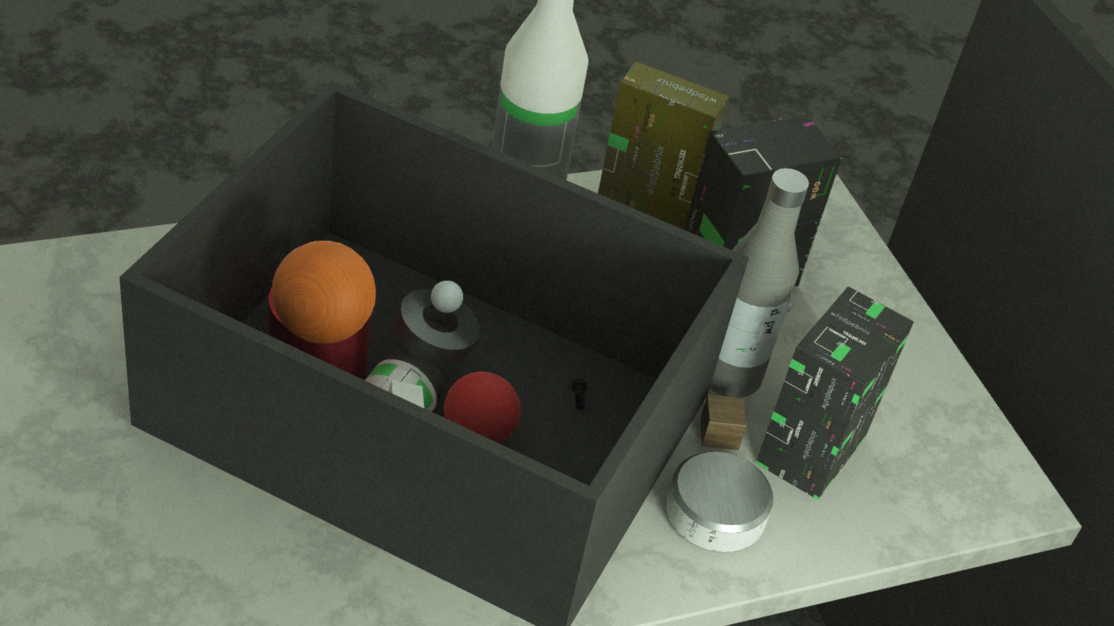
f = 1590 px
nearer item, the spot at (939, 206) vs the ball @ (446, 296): The ball @ (446, 296).
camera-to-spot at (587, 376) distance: 1.4 m.
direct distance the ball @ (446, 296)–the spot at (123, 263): 0.3 m.
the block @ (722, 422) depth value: 1.4 m.
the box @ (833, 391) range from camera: 1.3 m.
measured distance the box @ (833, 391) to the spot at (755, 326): 0.1 m.
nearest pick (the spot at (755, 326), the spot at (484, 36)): The spot at (755, 326).
